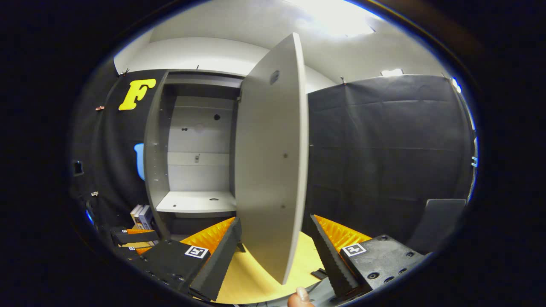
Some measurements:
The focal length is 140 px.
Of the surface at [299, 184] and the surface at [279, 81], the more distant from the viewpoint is the surface at [279, 81].
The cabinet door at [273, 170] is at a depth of 10.0 inches.
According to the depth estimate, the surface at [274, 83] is 10.2 inches from the camera.
